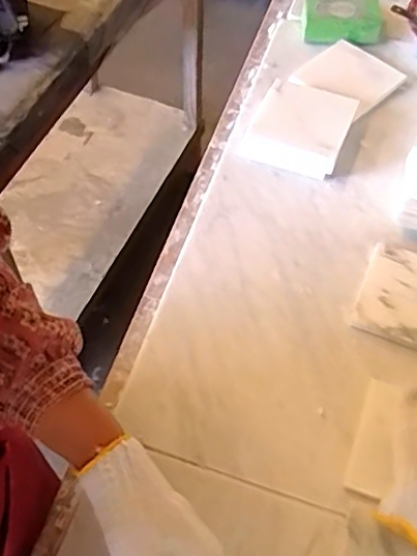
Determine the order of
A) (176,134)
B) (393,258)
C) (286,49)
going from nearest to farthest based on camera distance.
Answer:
(393,258) → (286,49) → (176,134)

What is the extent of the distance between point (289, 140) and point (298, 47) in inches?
8.38

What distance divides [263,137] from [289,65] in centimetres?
15.7

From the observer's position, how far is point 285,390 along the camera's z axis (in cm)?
57.1

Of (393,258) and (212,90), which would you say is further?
(212,90)

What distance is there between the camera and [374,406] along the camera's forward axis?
555mm

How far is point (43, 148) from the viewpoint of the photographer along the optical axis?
1.647 metres

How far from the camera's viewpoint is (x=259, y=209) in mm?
688

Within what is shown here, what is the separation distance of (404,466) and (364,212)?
28.8cm

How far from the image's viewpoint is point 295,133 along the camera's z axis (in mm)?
695

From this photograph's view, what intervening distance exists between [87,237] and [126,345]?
91.8 cm

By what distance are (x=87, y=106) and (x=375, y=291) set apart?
1318 millimetres

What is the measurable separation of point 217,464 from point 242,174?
1.097ft

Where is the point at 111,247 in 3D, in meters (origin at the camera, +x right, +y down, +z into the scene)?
(-0.229, -0.070, 1.461)

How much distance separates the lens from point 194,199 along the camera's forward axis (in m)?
0.722

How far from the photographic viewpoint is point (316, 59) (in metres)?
0.825

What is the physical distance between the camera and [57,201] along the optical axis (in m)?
1.558

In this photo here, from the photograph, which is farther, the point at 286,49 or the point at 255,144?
the point at 286,49

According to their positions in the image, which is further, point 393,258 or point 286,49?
point 286,49

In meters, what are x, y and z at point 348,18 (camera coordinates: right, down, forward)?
(0.180, -0.337, 0.837)

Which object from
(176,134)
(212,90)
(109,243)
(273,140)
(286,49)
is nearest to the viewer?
(273,140)

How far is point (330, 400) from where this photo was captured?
56.4 centimetres

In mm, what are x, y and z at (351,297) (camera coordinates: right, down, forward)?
(138, 19, 620)
